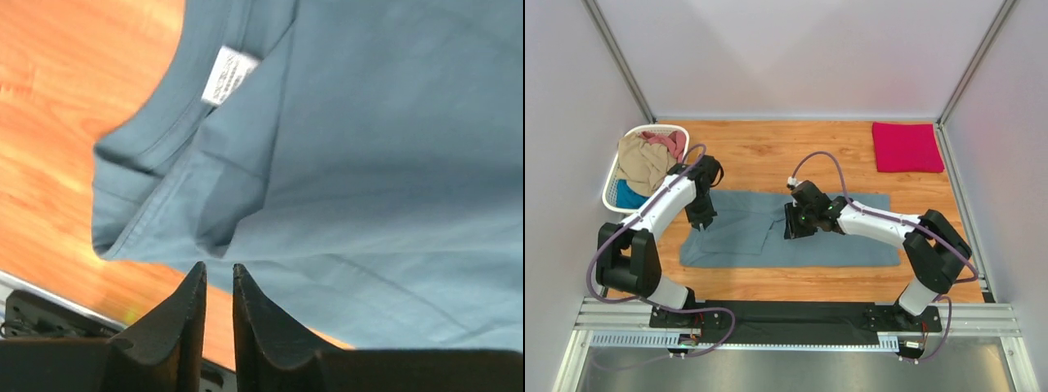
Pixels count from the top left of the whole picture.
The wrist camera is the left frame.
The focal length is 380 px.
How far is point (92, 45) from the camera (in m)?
0.185
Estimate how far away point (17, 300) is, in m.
0.318
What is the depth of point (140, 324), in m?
0.087
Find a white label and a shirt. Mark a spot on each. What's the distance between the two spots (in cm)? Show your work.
White label: at (228, 74), depth ≈ 17.2 cm
Shirt: at (371, 161), depth ≈ 18.4 cm
Gap across the image ≈ 7.9 cm
Depth gap = 18.4 - 17.2 = 1.2 cm
Distance = sqrt(gap across the image^2 + depth gap^2) = sqrt(7.9^2 + 1.2^2) = 8.0 cm
